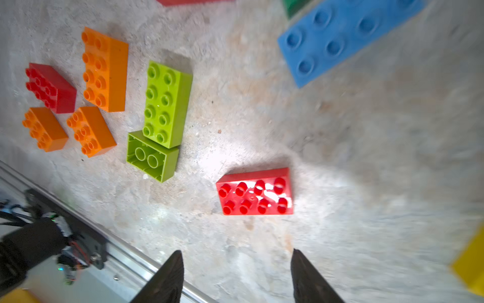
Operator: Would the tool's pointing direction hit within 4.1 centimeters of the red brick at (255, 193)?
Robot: Yep
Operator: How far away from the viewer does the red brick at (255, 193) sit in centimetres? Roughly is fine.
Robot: 15 centimeters
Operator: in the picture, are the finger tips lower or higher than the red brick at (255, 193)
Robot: Lower
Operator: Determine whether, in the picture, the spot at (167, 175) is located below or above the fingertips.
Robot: Above
